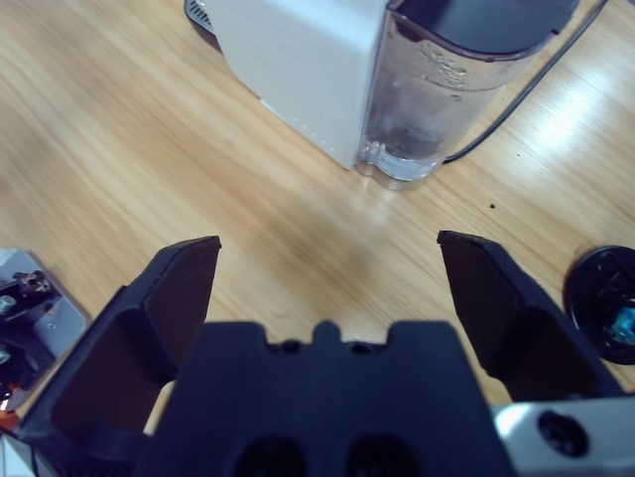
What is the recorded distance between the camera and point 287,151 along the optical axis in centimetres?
30.4

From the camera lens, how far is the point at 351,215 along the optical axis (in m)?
0.292

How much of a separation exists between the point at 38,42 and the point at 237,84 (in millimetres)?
260

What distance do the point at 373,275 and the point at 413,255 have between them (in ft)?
0.142

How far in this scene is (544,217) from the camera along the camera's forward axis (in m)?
0.291

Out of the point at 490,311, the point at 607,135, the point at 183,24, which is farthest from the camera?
the point at 183,24

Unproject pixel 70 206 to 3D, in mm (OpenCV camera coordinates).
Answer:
(-256, -47, 292)

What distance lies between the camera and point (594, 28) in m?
0.332

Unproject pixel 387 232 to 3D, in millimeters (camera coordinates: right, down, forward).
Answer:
(61, -20, 288)

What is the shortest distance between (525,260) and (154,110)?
1.340 feet

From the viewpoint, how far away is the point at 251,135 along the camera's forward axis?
1.007 ft

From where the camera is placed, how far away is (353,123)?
0.223 meters

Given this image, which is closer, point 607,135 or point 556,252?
point 556,252

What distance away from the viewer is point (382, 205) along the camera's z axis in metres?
0.293

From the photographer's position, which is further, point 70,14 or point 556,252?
point 70,14

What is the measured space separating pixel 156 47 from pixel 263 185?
210mm

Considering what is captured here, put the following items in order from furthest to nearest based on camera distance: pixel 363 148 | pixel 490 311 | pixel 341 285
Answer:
pixel 341 285, pixel 363 148, pixel 490 311

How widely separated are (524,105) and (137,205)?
0.416 metres

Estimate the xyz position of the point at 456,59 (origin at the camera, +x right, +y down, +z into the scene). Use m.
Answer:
(0.061, -0.090, 0.136)

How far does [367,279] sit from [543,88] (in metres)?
0.287

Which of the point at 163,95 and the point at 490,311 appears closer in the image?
the point at 490,311

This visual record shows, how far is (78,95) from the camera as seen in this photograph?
0.316 m

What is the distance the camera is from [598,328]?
0.856 ft
